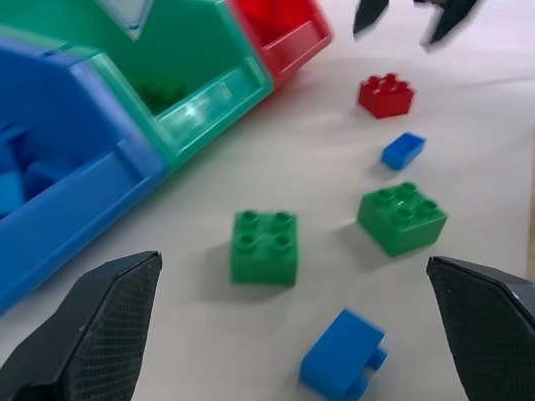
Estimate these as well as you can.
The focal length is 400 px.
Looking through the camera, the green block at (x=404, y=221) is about 20.1cm away.
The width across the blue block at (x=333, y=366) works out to 2.0cm.
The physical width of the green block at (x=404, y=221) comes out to 4.0cm.
